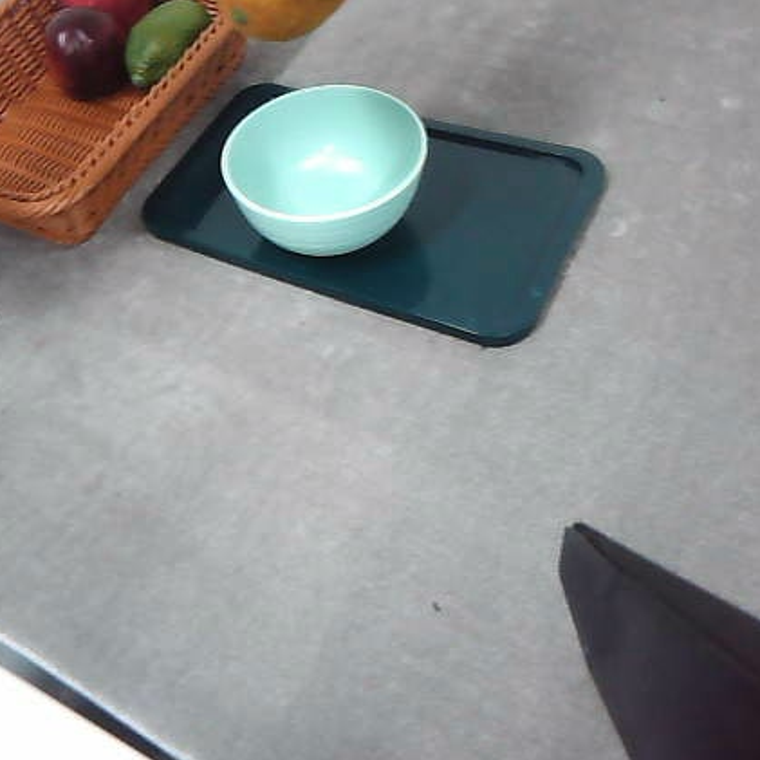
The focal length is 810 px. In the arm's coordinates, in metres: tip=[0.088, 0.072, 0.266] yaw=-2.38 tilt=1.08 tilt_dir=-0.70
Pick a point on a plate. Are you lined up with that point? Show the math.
Plate: at (499, 233)
Where the gripper would land if it went straight down: below the image
Error right in the image ~ 0.096 m
Error up in the image ~ 0.315 m
Image right, in the arm's axes = (cos(yaw), sin(yaw)) = (cos(-2.38), sin(-2.38)) = (-0.724, -0.690)
Image up, in the arm's axes = (-sin(yaw), cos(yaw)) = (0.690, -0.724)
Move = error right * image right + error up * image up = 0.096 * (-0.724, -0.690) + 0.315 * (0.690, -0.724) = (0.148, -0.294) m
Goal = tip + move = (0.088, 0.072) + (0.148, -0.294) = (0.236, -0.222) m
Distance to move = sqrt(0.148**2 + (-0.294)**2) = 0.329 m
Lined up (within 0.02 m)? 0.329 >= 0.02, so no
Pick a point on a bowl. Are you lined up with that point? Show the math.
Bowl: at (322, 170)
Where the gripper would land if it went straight down: below the image
Error right in the image ~ -0.005 m
Error up in the image ~ 0.373 m
Image right, in the arm's axes = (cos(yaw), sin(yaw)) = (cos(-2.38), sin(-2.38)) = (-0.724, -0.690)
Image up, in the arm's axes = (-sin(yaw), cos(yaw)) = (0.690, -0.724)
Move = error right * image right + error up * image up = -0.005 * (-0.724, -0.690) + 0.373 * (0.690, -0.724) = (0.261, -0.267) m
Goal = tip + move = (0.088, 0.072) + (0.261, -0.267) = (0.349, -0.195) m
Distance to move = sqrt(0.261**2 + (-0.267)**2) = 0.373 m
Lined up (within 0.02 m)? 0.373 >= 0.02, so no
